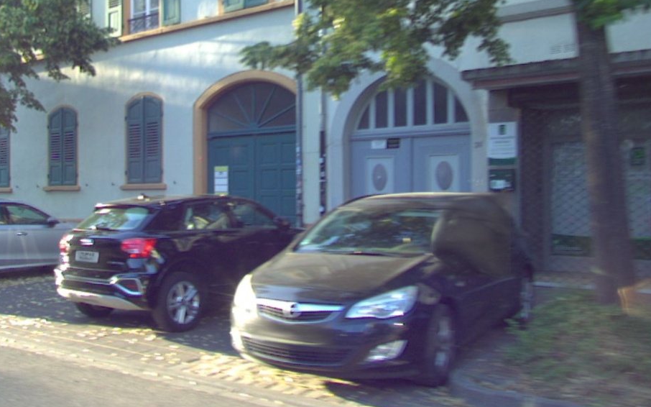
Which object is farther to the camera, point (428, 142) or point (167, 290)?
point (428, 142)

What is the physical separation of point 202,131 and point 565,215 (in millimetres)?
7535

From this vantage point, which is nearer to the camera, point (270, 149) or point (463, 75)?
point (463, 75)

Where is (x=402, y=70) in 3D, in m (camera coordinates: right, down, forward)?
(0.97, -1.70, 9.62)

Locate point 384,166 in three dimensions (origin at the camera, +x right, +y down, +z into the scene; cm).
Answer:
(103, -68, 1363)

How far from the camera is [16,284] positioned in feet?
39.4

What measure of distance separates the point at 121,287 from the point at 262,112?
8095 millimetres

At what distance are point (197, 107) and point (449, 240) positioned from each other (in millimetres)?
9473

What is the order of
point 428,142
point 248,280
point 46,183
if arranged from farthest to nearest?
point 46,183
point 428,142
point 248,280

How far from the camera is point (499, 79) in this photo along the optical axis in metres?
10.7

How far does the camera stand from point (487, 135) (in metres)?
12.3

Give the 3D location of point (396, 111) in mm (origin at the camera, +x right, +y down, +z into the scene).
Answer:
(1259, -1638, 13486)

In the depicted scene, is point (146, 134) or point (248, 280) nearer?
point (248, 280)

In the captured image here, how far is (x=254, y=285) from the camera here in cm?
630

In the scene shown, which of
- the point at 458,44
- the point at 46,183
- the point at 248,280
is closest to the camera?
the point at 248,280

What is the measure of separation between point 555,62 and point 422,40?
2.73 m

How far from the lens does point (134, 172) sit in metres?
16.8

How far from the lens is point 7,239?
1190cm

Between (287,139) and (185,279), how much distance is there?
7288mm

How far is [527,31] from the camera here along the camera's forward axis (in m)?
11.9

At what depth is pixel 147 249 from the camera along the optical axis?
24.9 ft

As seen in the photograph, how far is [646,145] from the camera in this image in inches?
466

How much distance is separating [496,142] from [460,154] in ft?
2.73
